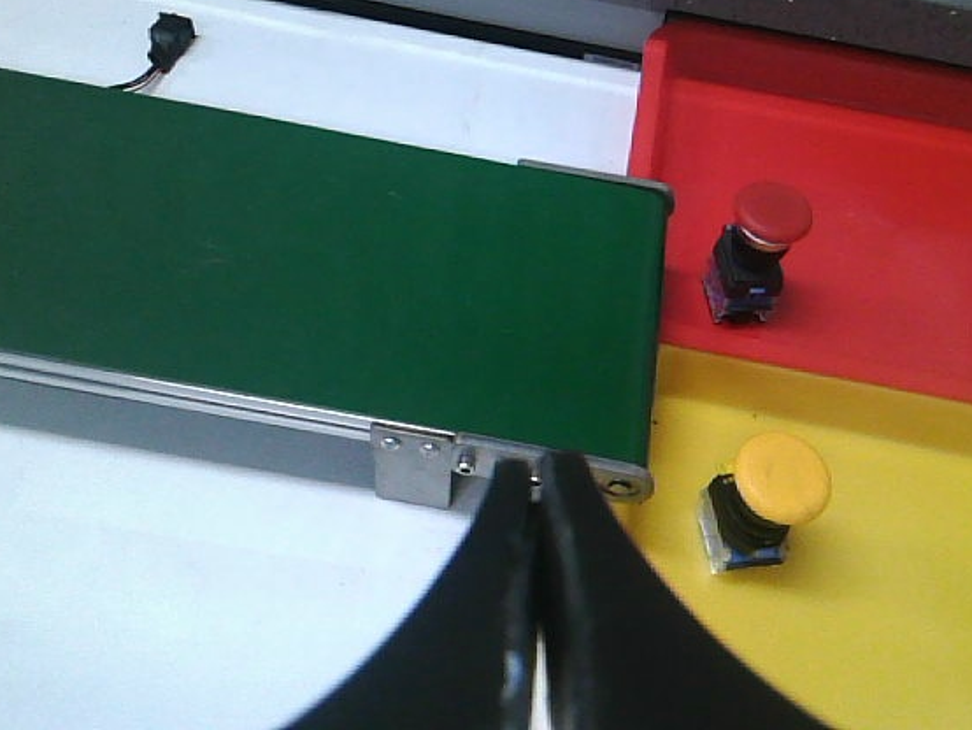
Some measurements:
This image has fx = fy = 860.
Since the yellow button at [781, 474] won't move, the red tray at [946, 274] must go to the left in the image to meet it.
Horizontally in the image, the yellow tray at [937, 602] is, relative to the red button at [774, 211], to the right.
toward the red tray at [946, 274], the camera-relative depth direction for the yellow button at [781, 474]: farther
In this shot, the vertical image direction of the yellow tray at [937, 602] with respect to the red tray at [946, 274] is down.
